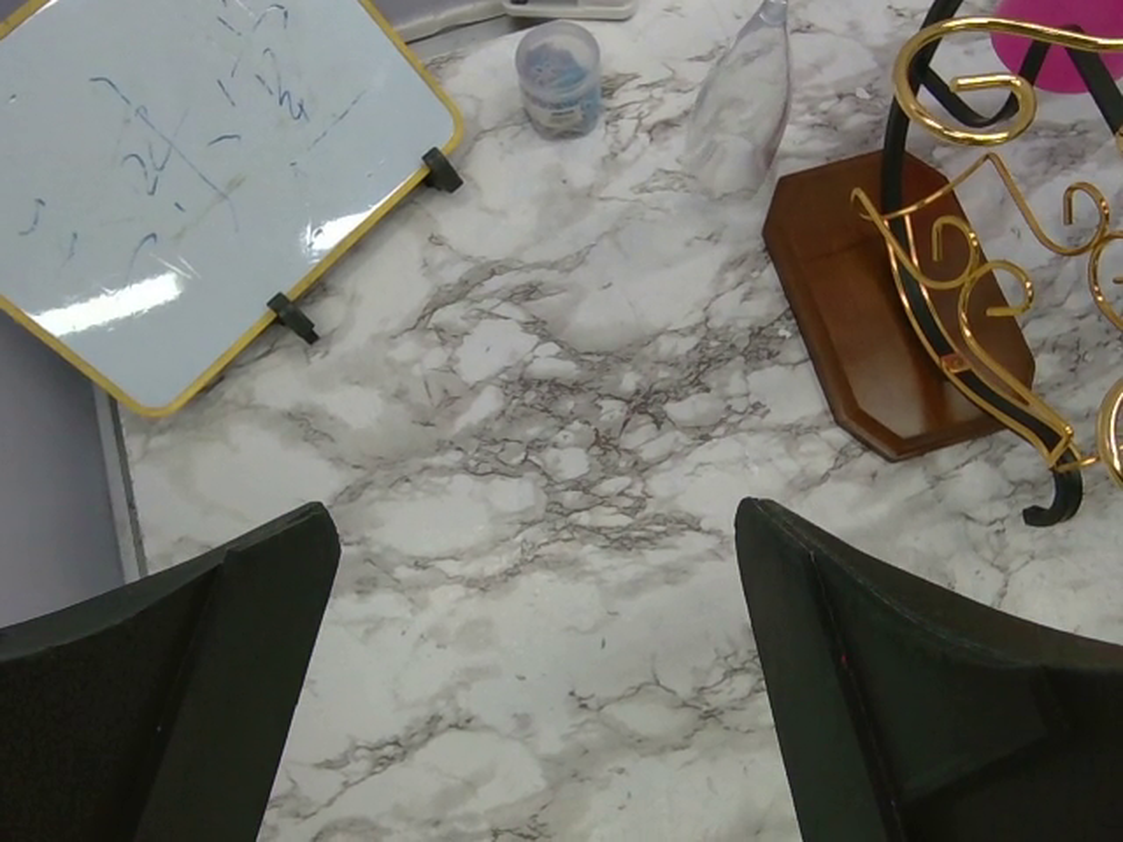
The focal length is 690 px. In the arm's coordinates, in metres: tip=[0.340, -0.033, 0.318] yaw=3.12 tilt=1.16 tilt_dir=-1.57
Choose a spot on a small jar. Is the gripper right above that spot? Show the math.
Small jar: pixel (558, 53)
Going straight down, the gripper lands at: (572, 590)
Offset right in the picture ≈ -0.005 m
Offset up in the picture ≈ 0.360 m
Picture right, in the arm's axes = (cos(yaw), sin(yaw)) = (cos(3.12), sin(3.12)) = (-1.000, 0.022)
Picture up, in the arm's axes = (-sin(yaw), cos(yaw)) = (-0.022, -1.000)
Move = offset right × picture right + offset up × picture up = -0.005 × (-1.000, 0.022) + 0.360 × (-0.022, -1.000) = (-0.003, -0.360) m
Goal = tip + move = (0.340, -0.033) + (-0.003, -0.360) = (0.337, -0.393) m
Distance to move = √((-0.003)² + (-0.360)²) = 0.360 m
Lined up (within 0.02 m)? 0.360 ≥ 0.02, so no
